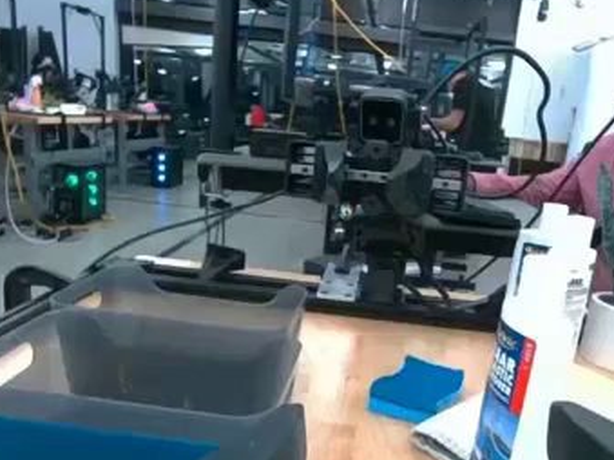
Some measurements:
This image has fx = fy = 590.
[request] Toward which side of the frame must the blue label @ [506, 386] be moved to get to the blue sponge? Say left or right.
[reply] left
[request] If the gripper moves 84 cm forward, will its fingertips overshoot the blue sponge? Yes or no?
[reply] yes
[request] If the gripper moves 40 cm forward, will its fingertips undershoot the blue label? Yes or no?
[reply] no
